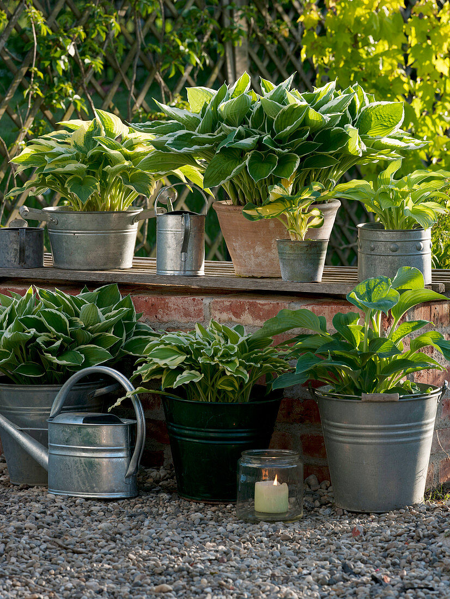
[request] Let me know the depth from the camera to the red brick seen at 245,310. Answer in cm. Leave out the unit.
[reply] 307.2
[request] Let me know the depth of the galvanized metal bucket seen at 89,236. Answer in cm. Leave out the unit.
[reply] 328.3
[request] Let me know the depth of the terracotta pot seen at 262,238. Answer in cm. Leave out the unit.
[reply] 306.7
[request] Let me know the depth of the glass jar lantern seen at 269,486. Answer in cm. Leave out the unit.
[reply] 270.7
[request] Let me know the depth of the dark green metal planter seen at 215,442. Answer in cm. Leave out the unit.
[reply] 282.2
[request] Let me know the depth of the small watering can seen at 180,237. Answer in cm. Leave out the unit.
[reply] 314.6
